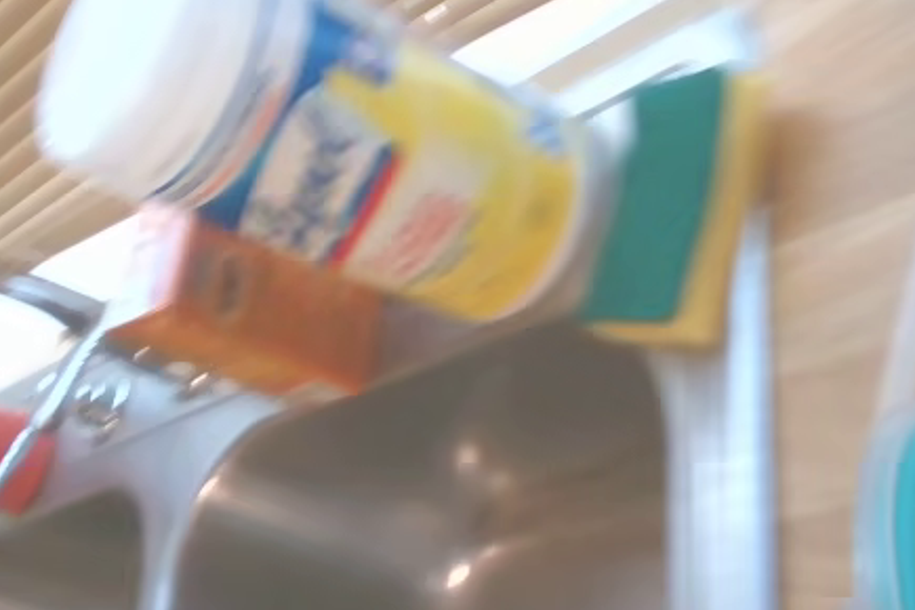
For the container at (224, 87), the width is 3.9 in.
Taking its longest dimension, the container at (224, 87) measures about 9.0 in.
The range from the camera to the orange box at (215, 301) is 23.0 in.
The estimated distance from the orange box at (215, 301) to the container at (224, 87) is 6.6 in.
